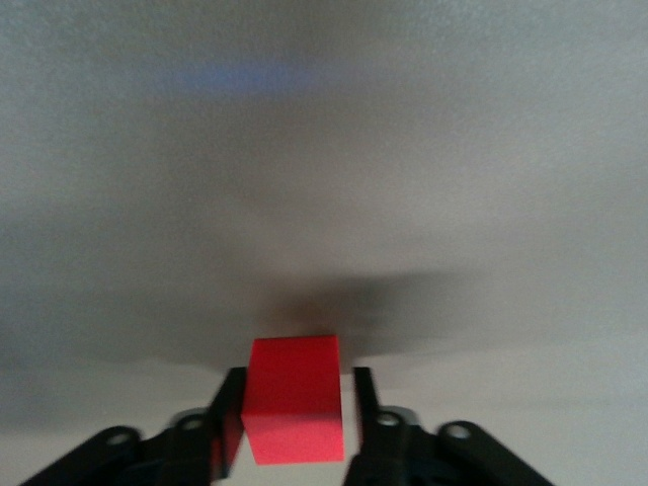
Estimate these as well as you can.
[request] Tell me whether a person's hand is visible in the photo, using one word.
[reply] No
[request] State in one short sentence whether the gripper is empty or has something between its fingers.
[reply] The gripper has a red block between its fingers.
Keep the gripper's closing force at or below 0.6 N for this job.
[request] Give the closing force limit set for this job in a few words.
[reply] 0.6 N
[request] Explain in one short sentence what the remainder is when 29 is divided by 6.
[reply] The remainder is 5, because 6 times 4 is 24 and 29 minus 24 is 5.
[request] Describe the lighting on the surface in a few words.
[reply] Dim and uneven, with soft shadows
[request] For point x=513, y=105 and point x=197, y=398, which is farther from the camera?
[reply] point x=197, y=398
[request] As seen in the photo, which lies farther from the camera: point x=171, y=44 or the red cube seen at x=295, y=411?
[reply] the red cube seen at x=295, y=411
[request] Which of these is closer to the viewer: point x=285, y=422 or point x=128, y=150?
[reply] point x=128, y=150
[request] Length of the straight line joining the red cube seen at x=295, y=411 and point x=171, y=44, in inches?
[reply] 4.6 inches
